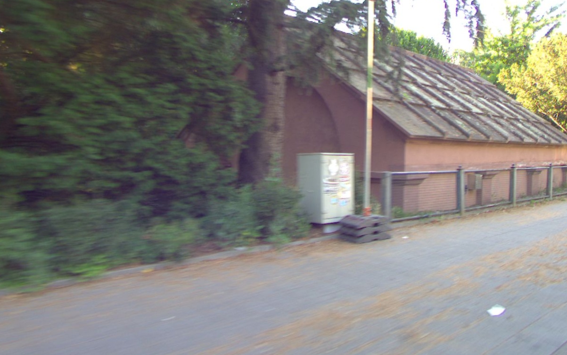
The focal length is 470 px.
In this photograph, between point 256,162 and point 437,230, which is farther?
point 256,162

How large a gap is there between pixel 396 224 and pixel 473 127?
561 cm

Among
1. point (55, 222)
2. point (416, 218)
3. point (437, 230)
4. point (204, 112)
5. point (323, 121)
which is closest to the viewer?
point (55, 222)

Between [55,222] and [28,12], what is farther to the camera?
[55,222]

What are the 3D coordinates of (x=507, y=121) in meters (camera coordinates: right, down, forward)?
(7.18, -1.75, 15.02)

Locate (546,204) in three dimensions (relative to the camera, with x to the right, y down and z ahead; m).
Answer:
(6.45, 0.62, 11.60)

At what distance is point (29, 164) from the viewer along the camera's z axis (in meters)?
4.70

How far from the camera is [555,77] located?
2132cm

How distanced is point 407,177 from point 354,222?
3602mm

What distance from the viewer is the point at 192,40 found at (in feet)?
19.4

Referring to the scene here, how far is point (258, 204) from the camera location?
19.7ft

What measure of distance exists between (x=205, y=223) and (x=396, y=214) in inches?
150

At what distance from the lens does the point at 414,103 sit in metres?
11.6

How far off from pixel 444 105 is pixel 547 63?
11.5 meters

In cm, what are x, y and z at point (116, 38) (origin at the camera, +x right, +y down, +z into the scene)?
(-250, -199, 686)

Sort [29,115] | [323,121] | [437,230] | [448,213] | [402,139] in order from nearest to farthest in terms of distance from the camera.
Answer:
1. [29,115]
2. [437,230]
3. [402,139]
4. [448,213]
5. [323,121]

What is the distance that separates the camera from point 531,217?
9289mm

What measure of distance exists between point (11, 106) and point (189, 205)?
2.49 meters

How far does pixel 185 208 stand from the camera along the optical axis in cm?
646

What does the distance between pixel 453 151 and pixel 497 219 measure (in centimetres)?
272

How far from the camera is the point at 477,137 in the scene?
38.4ft

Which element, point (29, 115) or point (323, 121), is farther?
point (323, 121)

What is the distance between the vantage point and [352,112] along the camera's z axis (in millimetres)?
10858
